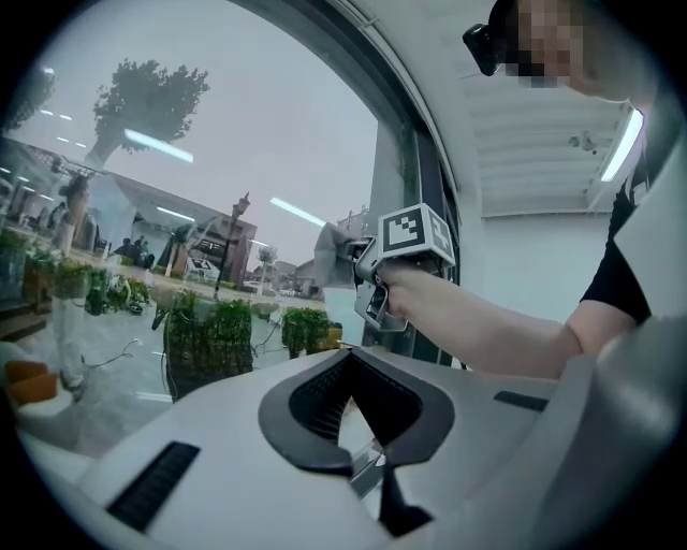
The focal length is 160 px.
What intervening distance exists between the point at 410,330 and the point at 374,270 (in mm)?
646

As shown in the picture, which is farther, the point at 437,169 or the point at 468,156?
the point at 468,156

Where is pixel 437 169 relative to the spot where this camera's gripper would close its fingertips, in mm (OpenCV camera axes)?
(552, -680, 712)

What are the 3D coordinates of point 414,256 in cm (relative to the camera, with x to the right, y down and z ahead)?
(8.5, -1.8, 19.2)

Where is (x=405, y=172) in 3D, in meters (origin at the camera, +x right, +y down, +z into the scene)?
(0.394, -0.659, 0.951)

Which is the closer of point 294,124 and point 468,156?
point 294,124

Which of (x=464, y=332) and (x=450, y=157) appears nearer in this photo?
(x=464, y=332)

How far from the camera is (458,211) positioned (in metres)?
1.265

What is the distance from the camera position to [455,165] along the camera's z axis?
127.2 cm

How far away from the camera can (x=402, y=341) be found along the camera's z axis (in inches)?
28.67

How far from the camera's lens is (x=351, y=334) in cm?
61.2

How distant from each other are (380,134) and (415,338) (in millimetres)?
1197

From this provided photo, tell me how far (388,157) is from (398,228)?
0.971 m

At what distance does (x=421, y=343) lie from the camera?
68.9 centimetres

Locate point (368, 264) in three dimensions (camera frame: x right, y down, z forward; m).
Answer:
(0.031, -0.008, 0.217)

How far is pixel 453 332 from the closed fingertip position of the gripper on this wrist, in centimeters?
11.8

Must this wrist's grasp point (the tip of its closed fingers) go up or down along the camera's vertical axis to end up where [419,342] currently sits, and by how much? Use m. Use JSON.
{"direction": "down", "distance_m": 0.286}

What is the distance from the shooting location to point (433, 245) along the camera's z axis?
16.4 centimetres

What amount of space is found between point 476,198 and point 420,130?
1.037 meters

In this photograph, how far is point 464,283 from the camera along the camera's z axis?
1.373 m

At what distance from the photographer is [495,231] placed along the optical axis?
204.0 centimetres

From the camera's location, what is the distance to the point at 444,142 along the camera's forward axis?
3.439 ft

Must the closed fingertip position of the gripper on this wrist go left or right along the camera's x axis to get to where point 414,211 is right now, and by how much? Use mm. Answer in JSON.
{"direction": "right", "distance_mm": 78}

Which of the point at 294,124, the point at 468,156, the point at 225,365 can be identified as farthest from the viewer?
the point at 468,156

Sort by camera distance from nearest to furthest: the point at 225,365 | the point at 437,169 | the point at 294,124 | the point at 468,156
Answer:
the point at 225,365, the point at 294,124, the point at 437,169, the point at 468,156

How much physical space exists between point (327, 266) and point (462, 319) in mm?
231

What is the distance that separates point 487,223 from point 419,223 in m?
3.051
